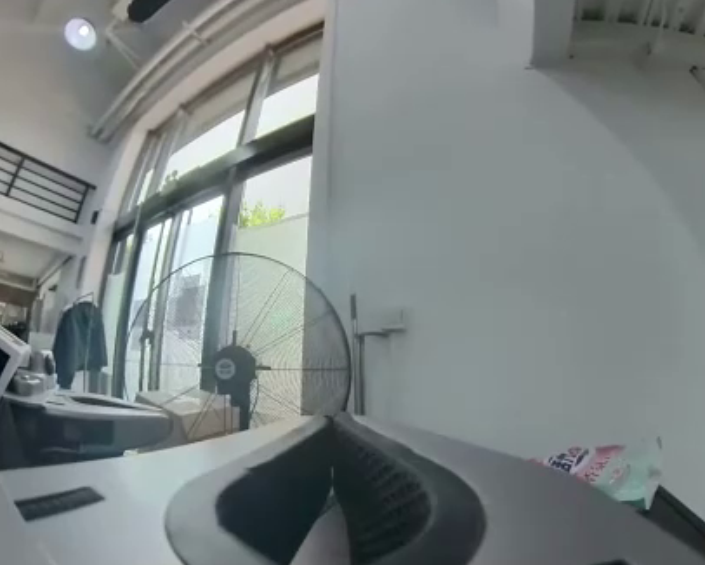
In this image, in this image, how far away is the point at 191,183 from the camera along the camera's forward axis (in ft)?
7.30

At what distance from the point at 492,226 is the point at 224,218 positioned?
6.221ft

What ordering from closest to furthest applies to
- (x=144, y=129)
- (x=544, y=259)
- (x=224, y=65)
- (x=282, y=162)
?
(x=544, y=259) < (x=282, y=162) < (x=224, y=65) < (x=144, y=129)

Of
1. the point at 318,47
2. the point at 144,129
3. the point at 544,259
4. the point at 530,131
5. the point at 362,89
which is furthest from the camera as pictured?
the point at 144,129

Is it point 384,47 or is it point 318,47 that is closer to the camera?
point 384,47

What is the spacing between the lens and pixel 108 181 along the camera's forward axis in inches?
114.82

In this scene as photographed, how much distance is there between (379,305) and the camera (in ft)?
3.33

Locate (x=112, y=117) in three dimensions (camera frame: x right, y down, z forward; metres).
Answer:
(-4.014, -2.850, 2.958)

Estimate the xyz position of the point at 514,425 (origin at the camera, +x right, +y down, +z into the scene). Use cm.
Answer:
(55.0, 47.1, 74.7)

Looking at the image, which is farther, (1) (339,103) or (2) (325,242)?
(1) (339,103)

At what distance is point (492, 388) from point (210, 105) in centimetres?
417.0

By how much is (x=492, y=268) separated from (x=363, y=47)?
1735 mm

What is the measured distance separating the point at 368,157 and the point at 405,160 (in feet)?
0.61

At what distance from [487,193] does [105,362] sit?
12.169 ft

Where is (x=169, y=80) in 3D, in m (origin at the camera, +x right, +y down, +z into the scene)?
(-2.646, -3.020, 2.771)

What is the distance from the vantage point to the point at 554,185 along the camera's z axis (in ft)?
2.89

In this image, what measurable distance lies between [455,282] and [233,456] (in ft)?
3.16

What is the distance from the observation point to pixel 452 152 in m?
1.06

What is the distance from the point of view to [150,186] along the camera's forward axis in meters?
2.79

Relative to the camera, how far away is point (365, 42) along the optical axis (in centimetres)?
149.0

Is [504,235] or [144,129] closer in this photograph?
[504,235]

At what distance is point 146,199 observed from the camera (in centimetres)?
260.1

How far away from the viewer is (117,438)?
12.7 cm
